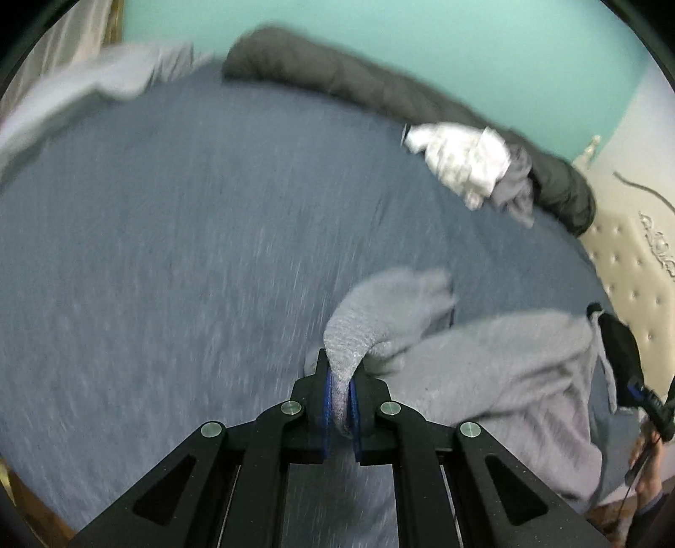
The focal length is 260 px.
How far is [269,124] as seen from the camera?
493mm

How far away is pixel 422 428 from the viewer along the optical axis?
0.067 m

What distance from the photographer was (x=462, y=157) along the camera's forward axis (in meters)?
0.615

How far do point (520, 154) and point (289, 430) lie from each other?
1011 millimetres

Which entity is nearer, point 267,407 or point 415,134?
point 267,407

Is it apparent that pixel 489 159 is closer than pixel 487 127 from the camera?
Yes

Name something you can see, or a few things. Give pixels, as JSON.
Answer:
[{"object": "garment", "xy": [507, 363]}]

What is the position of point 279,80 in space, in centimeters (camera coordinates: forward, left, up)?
(61.3, 18.6, 65.8)

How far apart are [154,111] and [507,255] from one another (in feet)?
3.067

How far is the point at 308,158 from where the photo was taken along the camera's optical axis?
1.497ft

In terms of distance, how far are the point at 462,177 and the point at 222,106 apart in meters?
0.652

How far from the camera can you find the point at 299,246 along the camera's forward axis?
1.060ft

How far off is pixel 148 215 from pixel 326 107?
656 mm

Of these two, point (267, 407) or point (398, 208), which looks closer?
point (267, 407)

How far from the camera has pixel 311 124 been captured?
55.5 centimetres

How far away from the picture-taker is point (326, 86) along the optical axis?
63.5cm

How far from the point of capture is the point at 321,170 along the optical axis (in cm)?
44.2

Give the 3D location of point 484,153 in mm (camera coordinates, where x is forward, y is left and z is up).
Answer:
(604, -434, 399)
